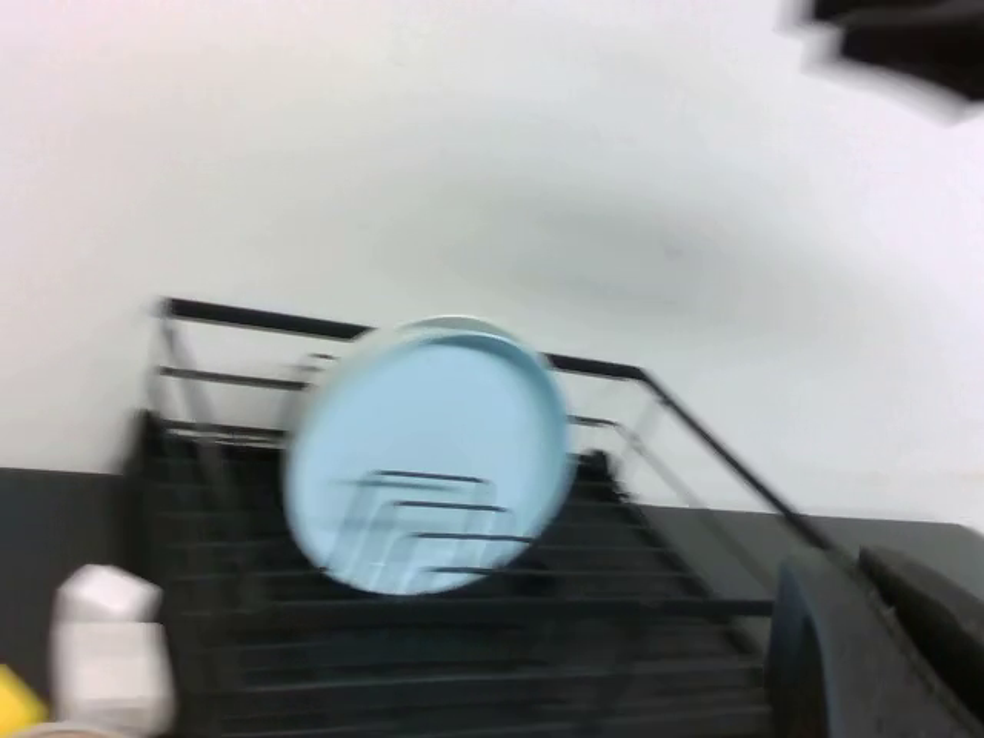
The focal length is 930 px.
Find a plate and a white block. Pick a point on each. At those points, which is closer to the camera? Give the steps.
Plate: at (426, 455), depth ≈ 62.8 cm
White block: at (108, 637), depth ≈ 48.9 cm
Compare the depths: 48.9 < 62.8
Answer: white block
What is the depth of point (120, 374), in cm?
64.6
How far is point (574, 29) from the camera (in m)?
0.641
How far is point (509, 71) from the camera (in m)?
0.641
